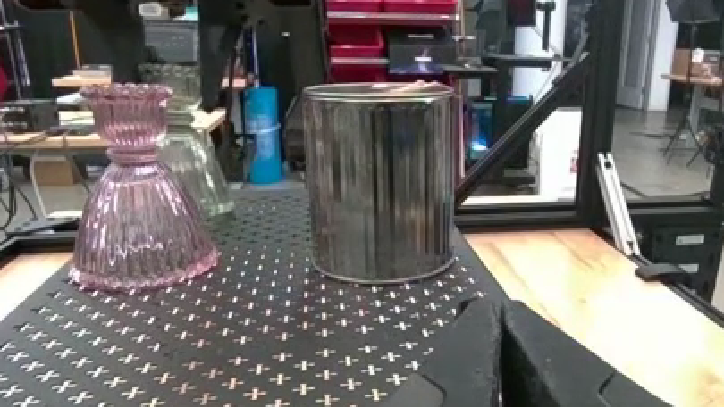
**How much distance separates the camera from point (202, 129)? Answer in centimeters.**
39.1

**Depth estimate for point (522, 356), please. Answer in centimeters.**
8.1

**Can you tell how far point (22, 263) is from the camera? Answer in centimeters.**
73.8

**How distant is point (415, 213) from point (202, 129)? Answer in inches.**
7.1

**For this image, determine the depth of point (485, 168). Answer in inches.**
30.7

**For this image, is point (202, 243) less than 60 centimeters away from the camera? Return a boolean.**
true

